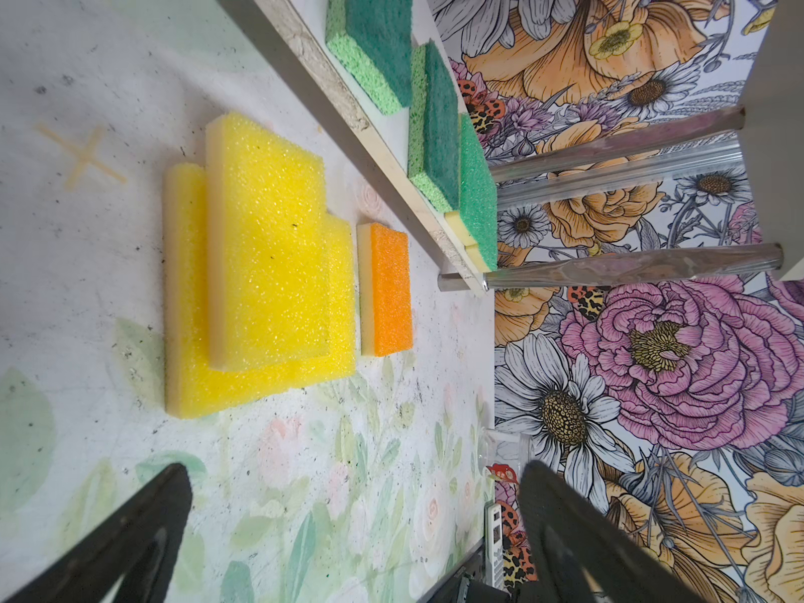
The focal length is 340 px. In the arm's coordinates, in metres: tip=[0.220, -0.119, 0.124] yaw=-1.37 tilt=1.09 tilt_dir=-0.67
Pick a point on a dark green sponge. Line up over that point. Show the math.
Dark green sponge: at (478, 187)
Going straight down, the gripper lands at: (146, 429)
Gap right in the picture ≈ 0.281 m
Gap up in the picture ≈ 0.194 m
Picture right, in the arm's axes = (cos(yaw), sin(yaw)) = (cos(-1.37), sin(-1.37)) = (0.199, -0.980)
Picture up, in the arm's axes = (-sin(yaw), cos(yaw)) = (0.980, 0.199)
Move = gap right * picture right + gap up * picture up = 0.281 * (0.199, -0.980) + 0.194 * (0.980, 0.199) = (0.246, -0.237) m
Goal = tip + move = (0.220, -0.119) + (0.246, -0.237) = (0.466, -0.356) m
Distance to move = sqrt(0.246^2 + (-0.237)^2) = 0.342 m
Lined up already (within 0.02 m)? 0.342 >= 0.02, so no
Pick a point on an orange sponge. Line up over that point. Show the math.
Orange sponge: at (384, 245)
Going straight down, the gripper lands at: (146, 429)
Gap right in the picture ≈ 0.189 m
Gap up in the picture ≈ 0.123 m
Picture right, in the arm's axes = (cos(yaw), sin(yaw)) = (cos(-1.37), sin(-1.37)) = (0.199, -0.980)
Picture up, in the arm's axes = (-sin(yaw), cos(yaw)) = (0.980, 0.199)
Move = gap right * picture right + gap up * picture up = 0.189 * (0.199, -0.980) + 0.123 * (0.980, 0.199) = (0.158, -0.161) m
Goal = tip + move = (0.220, -0.119) + (0.158, -0.161) = (0.378, -0.280) m
Distance to move = sqrt(0.158^2 + (-0.161)^2) = 0.226 m
Lined up already (within 0.02 m)? 0.226 >= 0.02, so no
